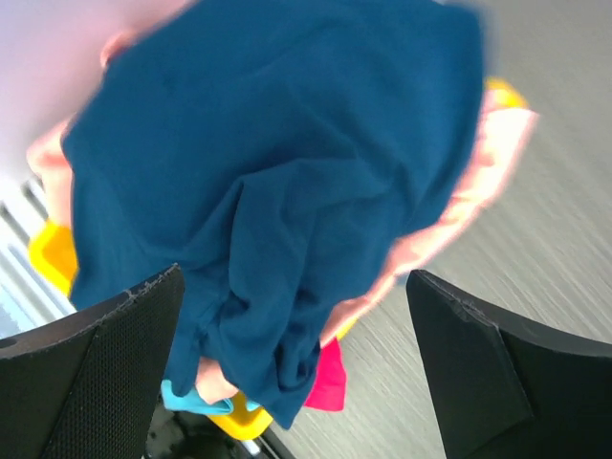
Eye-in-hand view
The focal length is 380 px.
What depth does the camera see the surface at (96, 116) at, in millimetres? No need to be exact. Write numbers in words.
Answer:
two hundred sixteen millimetres
What's the depth to the surface at (496, 393), in millimetres? No need to be exact. Write numbers in words.
Answer:
eighty-five millimetres
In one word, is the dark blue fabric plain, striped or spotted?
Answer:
Plain
Give the 3D distance separating the teal cloth at pixel (186, 397) and the surface at (496, 393). Report lengths in millimetres. No need to be exact. Write numbers in words.
Answer:
two hundred sixty-eight millimetres
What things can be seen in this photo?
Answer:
A pile of colourful cloths, a grey surface and two dark gripper fingers.
Need to know if the point at pixel (49, 253) is further from the camera than the surface at (570, 351). Reply YES or NO.
Answer:
YES
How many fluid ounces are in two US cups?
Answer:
Two US cups hold 16 US fluid ounces.
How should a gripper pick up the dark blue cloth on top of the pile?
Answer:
Pinch a raised fold near the middle and lift slowly so the layers underneath stay put.
